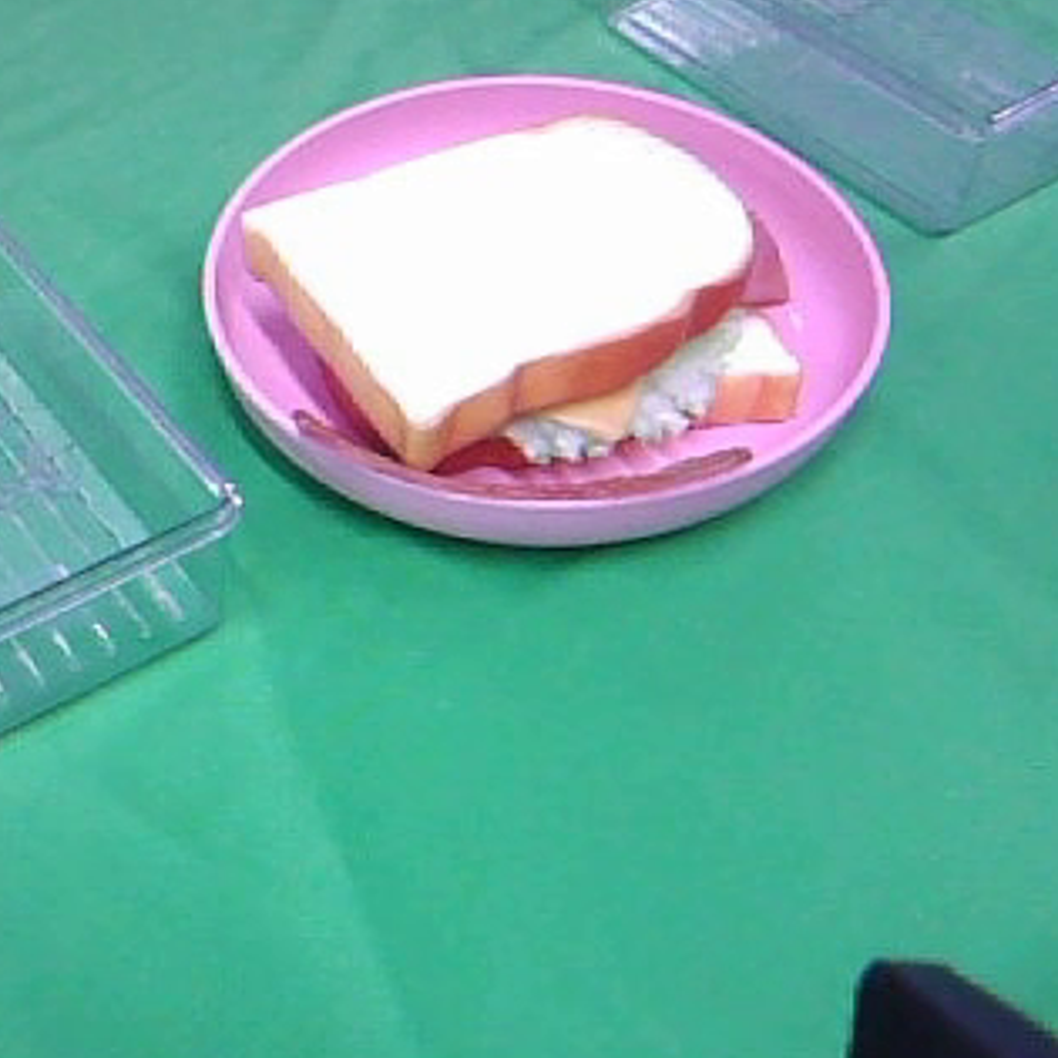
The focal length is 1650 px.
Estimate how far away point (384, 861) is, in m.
0.42
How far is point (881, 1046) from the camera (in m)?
0.11
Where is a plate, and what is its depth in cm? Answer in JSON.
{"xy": [696, 475], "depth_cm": 46.5}
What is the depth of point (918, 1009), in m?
0.11
